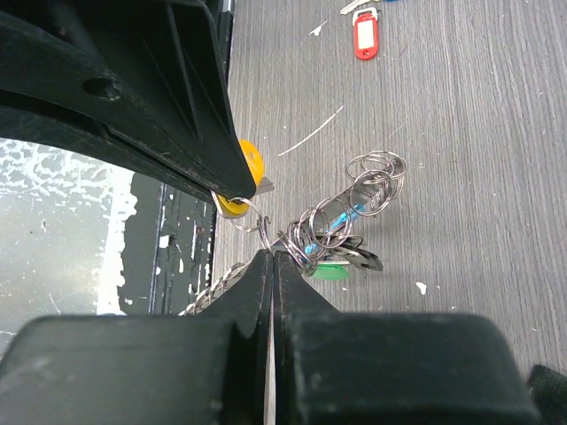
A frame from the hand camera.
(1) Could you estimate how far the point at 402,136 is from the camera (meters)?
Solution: about 0.317 m
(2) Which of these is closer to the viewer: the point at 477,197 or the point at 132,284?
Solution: the point at 477,197
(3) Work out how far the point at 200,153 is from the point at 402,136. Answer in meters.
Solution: about 0.241 m
